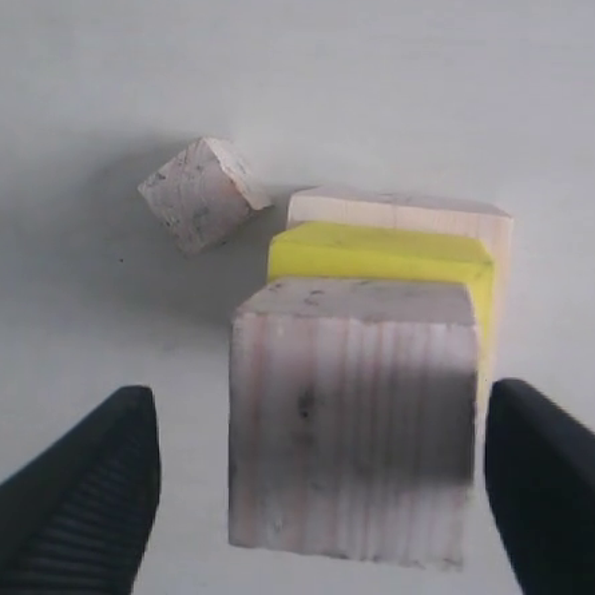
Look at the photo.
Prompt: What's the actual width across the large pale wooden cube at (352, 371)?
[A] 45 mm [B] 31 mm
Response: [A]

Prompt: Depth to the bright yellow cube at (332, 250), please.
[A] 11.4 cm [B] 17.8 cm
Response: [B]

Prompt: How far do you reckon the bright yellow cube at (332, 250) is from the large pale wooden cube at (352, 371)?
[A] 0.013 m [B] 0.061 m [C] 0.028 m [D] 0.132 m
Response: [B]

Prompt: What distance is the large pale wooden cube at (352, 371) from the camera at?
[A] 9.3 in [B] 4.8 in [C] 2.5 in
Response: [B]

